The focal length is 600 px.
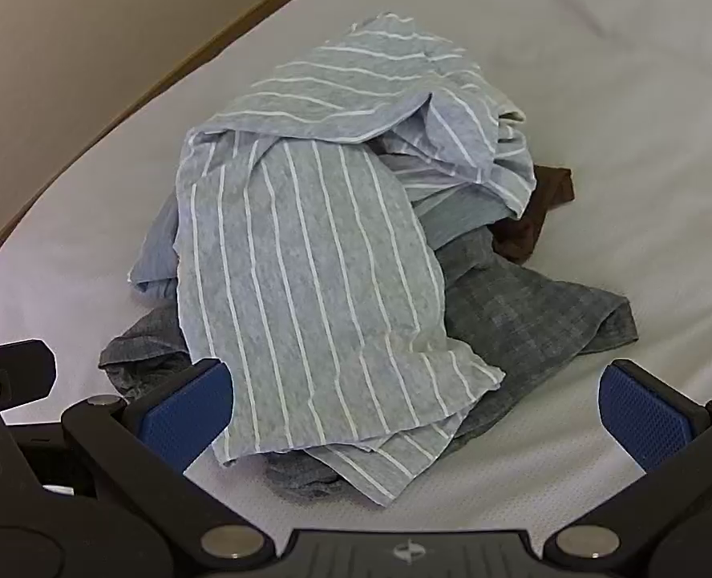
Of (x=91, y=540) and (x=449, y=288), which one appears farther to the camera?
(x=449, y=288)

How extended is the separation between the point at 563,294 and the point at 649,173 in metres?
0.148

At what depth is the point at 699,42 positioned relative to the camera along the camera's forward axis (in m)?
0.481

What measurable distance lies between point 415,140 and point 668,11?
35.9 centimetres

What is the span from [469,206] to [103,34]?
1180mm

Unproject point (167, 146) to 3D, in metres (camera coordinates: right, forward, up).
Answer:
(-0.172, 0.514, 0.125)

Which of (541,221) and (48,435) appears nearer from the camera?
(48,435)

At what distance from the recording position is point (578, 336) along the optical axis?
0.368 m

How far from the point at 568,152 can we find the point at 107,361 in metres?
0.381

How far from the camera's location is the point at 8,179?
48.27 inches

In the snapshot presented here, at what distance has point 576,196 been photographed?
437 mm

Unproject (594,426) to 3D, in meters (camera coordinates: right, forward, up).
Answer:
(0.150, 0.356, -0.090)

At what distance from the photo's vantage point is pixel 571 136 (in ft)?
1.525

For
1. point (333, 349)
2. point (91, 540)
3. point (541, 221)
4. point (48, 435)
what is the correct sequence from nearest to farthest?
point (91, 540)
point (48, 435)
point (333, 349)
point (541, 221)

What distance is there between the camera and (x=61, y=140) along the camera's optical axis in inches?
50.52

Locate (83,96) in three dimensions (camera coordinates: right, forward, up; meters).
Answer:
(-0.652, 1.262, 0.436)

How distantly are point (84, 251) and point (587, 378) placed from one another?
39.8 centimetres

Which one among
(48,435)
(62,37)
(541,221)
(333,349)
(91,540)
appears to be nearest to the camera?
(91,540)

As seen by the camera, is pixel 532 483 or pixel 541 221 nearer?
pixel 532 483

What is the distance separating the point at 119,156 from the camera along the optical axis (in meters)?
0.514

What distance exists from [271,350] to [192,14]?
130.2 centimetres

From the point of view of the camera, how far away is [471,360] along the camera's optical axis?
0.341 m

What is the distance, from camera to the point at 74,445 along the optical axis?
0.083 m
